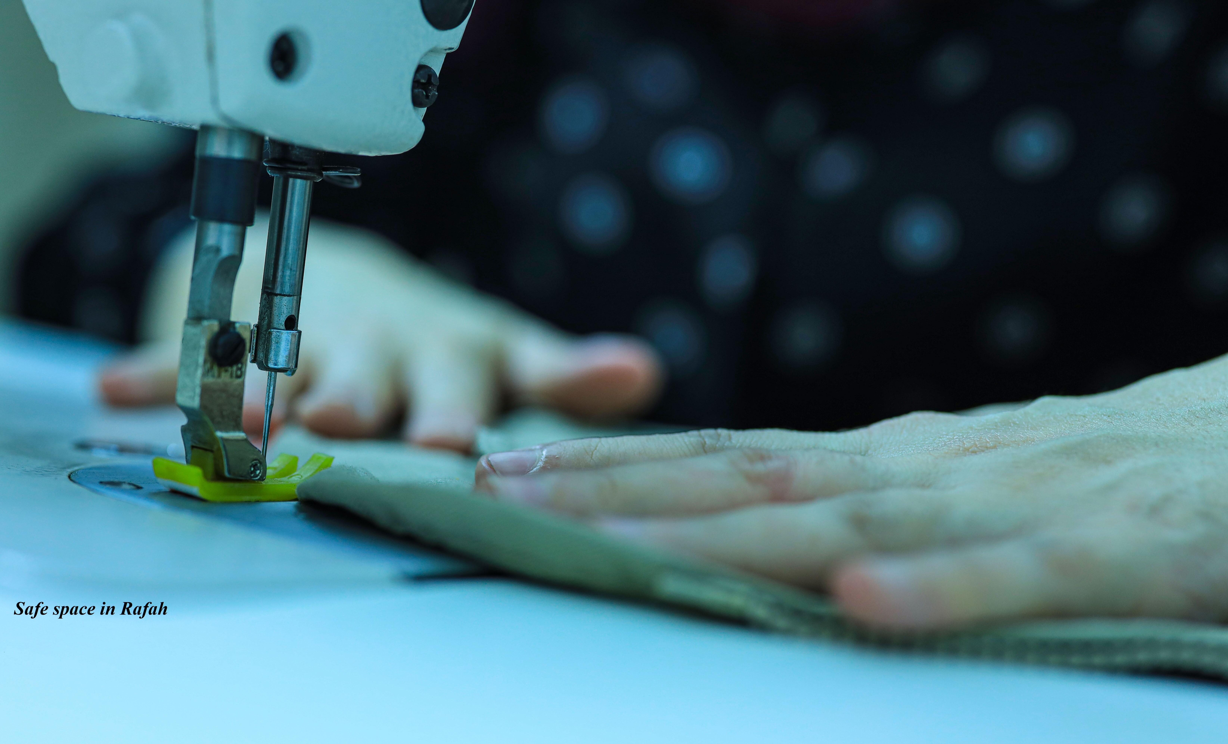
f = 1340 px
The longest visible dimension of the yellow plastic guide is 2.8 cm.
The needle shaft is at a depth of 22.1 cm.
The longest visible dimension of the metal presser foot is 5.6 cm.
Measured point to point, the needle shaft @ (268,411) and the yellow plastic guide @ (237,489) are 1.6 cm apart.
